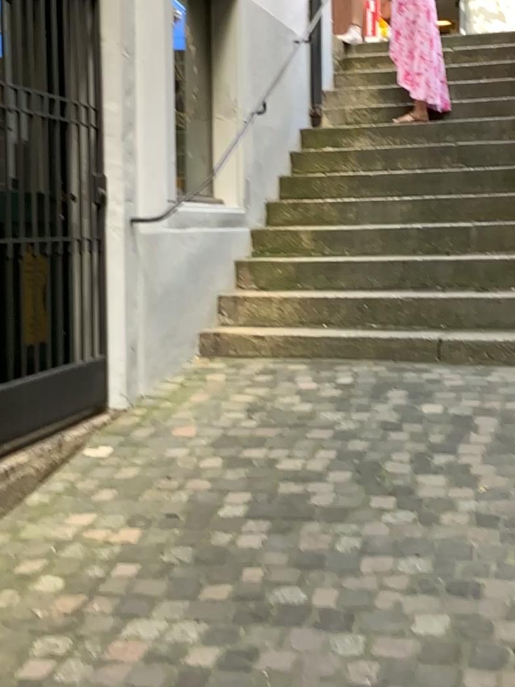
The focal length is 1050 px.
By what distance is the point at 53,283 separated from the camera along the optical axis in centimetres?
406

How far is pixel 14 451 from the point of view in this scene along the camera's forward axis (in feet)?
12.4

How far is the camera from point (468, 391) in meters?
4.40

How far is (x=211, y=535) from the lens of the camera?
3.27 meters

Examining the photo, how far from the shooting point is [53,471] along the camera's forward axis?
3.91 m

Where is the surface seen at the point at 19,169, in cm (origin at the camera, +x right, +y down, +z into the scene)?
(-87, -64, 388)

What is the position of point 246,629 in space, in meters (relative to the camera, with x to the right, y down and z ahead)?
(-0.02, 0.71, 2.71)

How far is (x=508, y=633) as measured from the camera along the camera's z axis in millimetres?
2579

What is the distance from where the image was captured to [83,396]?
4299mm

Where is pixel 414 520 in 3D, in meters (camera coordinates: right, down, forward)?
(0.48, 0.53, 3.24)

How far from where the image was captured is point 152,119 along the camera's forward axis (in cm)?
477

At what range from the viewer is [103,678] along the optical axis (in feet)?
8.41
